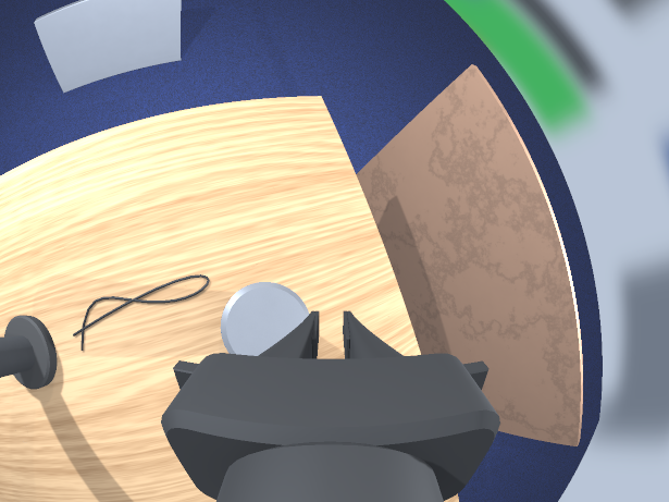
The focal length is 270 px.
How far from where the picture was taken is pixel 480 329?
0.604 m

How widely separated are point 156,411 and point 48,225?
26.6 centimetres

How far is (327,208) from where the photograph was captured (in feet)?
1.163

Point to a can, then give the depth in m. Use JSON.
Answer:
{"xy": [260, 317], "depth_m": 0.175}

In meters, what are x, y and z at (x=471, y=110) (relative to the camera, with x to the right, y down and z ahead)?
(0.293, -0.295, 0.461)

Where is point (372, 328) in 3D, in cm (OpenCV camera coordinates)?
(5.1, 10.2, 34.1)

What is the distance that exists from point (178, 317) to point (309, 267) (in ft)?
0.546

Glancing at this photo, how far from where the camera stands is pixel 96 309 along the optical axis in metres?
0.211

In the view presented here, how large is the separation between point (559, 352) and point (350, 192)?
55.4 centimetres

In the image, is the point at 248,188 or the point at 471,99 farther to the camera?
the point at 471,99

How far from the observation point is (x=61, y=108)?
0.678 m

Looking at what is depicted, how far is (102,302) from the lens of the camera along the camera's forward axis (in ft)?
0.712

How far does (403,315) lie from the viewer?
364 mm

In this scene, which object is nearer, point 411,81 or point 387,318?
point 387,318

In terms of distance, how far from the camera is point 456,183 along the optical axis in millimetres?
565

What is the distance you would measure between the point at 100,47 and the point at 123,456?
1509mm

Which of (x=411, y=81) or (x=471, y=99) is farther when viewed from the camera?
(x=411, y=81)

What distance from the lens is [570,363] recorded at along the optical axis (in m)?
0.378
